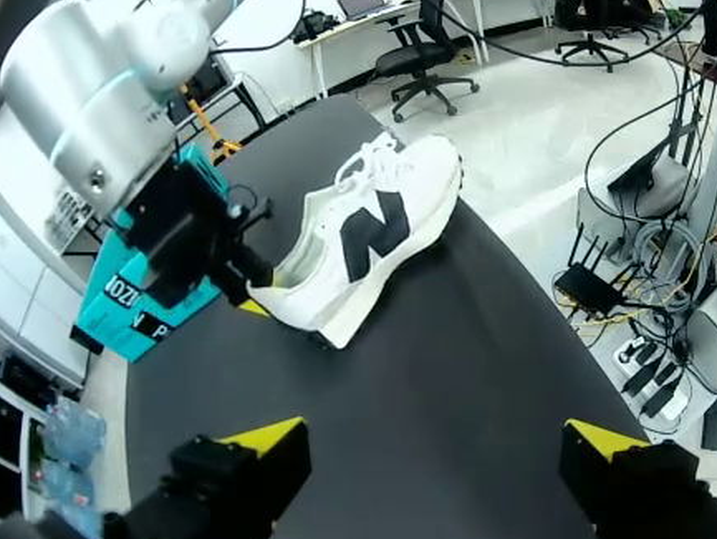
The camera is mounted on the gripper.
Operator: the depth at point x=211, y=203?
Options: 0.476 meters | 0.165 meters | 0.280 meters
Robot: 0.280 meters
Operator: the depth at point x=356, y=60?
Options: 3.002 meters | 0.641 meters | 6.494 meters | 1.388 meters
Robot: 3.002 meters
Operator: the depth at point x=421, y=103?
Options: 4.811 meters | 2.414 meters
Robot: 2.414 meters
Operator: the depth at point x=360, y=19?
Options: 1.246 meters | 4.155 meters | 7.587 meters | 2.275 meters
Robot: 2.275 meters
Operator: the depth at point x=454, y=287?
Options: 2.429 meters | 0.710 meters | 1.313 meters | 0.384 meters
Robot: 0.384 meters
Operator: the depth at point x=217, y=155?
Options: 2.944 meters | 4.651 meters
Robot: 2.944 meters
